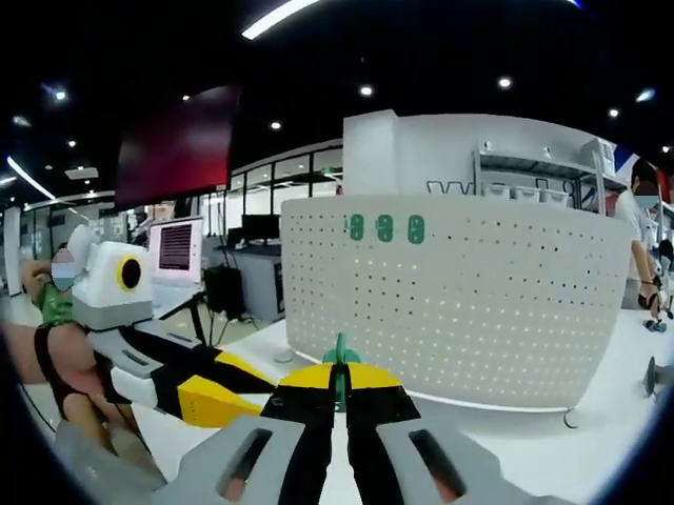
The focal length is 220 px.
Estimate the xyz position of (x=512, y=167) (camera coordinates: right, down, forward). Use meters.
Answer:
(1.885, -1.018, 1.747)

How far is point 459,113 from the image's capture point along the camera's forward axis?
206.4 centimetres

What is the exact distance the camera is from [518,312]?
0.252 metres

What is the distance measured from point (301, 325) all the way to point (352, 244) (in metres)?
0.232

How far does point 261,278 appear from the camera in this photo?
2.251m

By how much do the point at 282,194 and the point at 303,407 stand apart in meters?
4.659

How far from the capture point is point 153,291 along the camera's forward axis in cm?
56.0

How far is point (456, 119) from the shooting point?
2.115 meters

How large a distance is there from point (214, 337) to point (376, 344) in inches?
83.89

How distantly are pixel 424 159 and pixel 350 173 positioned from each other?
3.205ft

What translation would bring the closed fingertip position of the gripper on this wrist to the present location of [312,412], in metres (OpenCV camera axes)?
(-0.021, -0.004, -0.066)

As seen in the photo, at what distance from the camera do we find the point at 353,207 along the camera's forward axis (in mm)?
377

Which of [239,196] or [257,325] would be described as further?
[239,196]

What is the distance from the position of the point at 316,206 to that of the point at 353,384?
0.374 m

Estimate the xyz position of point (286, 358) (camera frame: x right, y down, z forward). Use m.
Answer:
(-0.131, 0.239, 0.495)

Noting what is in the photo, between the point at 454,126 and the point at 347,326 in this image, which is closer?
the point at 347,326

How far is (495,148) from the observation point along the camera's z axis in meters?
1.939

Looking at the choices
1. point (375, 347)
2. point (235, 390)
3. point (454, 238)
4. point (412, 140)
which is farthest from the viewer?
point (412, 140)

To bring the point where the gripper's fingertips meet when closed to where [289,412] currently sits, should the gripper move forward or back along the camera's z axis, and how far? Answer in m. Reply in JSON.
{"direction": "back", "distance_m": 0.068}

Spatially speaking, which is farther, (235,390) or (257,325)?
(257,325)

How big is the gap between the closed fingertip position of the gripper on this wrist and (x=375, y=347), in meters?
0.295

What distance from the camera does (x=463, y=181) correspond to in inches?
88.07

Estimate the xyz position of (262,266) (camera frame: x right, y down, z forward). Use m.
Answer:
(-0.808, 0.067, 2.214)

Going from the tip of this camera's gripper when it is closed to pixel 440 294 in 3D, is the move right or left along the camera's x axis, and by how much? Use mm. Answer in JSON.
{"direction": "right", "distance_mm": 144}

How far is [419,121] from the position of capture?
2.370 metres

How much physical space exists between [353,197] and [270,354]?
0.424 m

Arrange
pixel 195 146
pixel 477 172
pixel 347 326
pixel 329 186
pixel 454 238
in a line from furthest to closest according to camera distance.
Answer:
pixel 329 186 → pixel 477 172 → pixel 195 146 → pixel 347 326 → pixel 454 238
